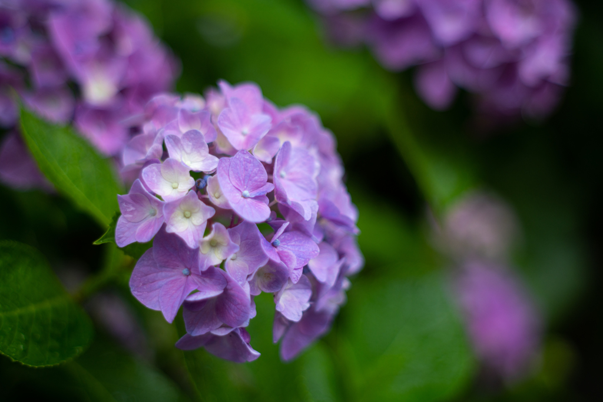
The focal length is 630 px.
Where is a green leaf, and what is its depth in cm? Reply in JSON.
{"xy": [72, 166], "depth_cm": 29.8}
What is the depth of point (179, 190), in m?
0.25
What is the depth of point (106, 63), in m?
0.34
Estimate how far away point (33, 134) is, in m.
0.28
